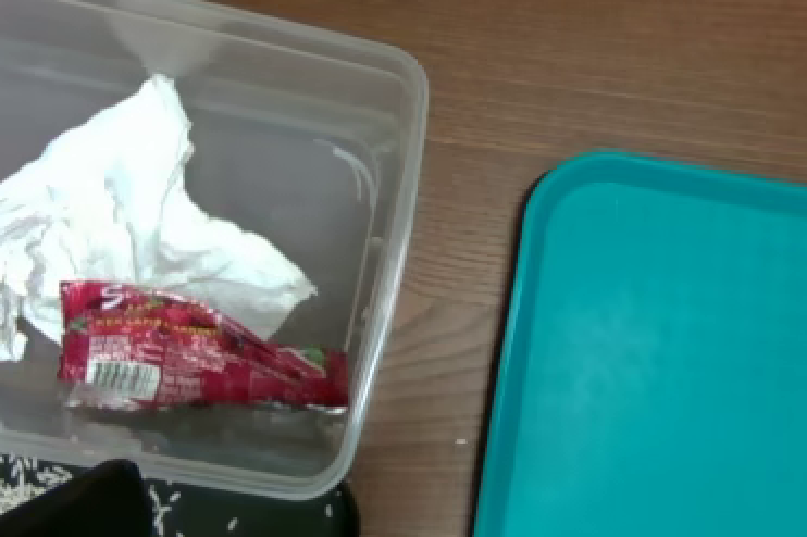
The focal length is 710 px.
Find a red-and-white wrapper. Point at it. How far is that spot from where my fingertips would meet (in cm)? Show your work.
Where the fingertips would meet: pixel (482, 500), depth ≈ 9.5 cm
Red-and-white wrapper: pixel (155, 353), depth ≈ 32.7 cm
Forward = object depth − fingertip depth = 32.7 − 9.5 = 23.2 cm
Right of the fingertips ≈ -15.4 cm
Down from the fingertips ≈ 1.4 cm
Total distance = √(forward² + right² + down²) = √(23.2² + (-15.4)² + 1.4²) = 27.9 cm
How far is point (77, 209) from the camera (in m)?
0.336
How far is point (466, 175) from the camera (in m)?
0.394
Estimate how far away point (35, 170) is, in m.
0.341
